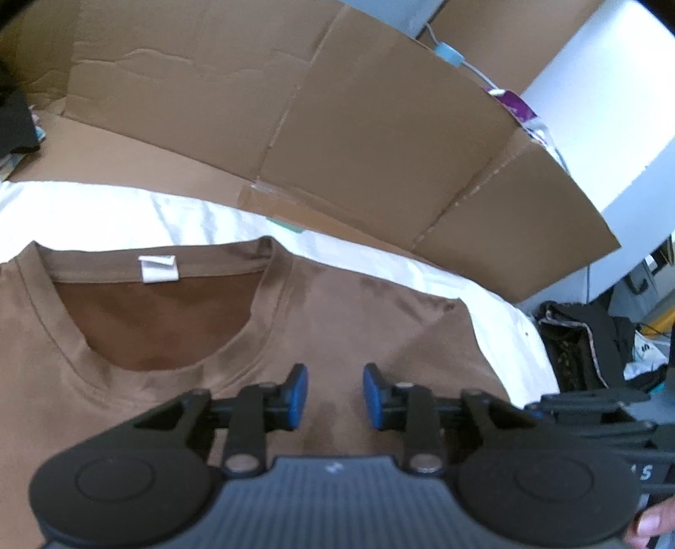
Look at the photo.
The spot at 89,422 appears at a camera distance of 5 inches.
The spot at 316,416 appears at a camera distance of 8 inches.
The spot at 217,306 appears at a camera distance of 8 inches.
